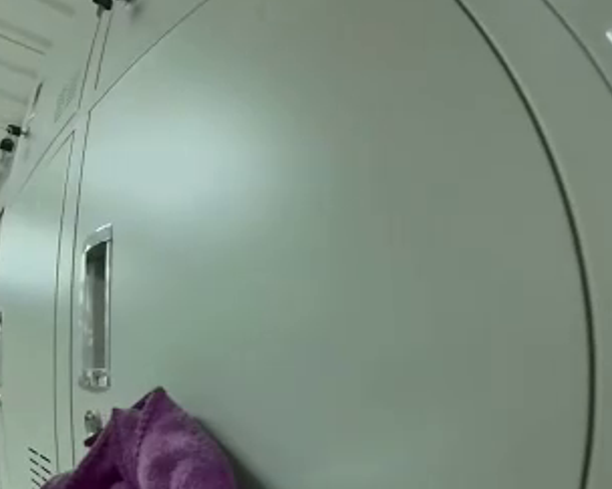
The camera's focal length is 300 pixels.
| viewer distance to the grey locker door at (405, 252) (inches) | 3.7 |
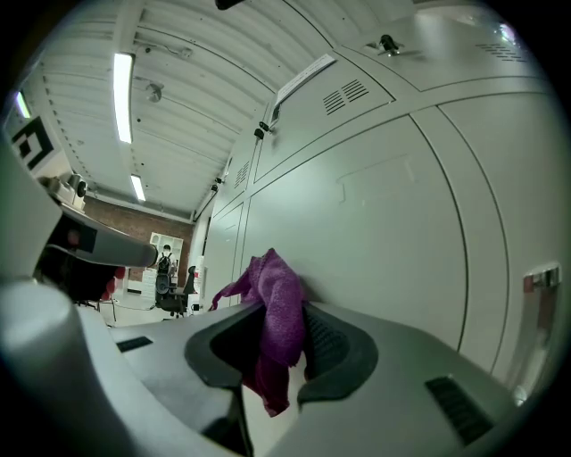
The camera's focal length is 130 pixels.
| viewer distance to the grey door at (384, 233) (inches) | 3.3 |
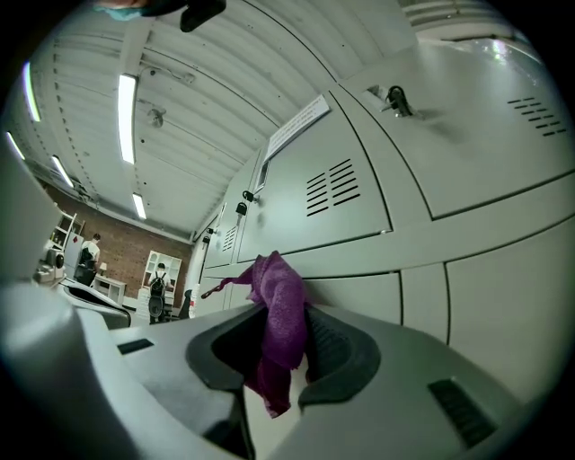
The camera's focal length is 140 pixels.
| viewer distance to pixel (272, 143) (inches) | 14.6 |
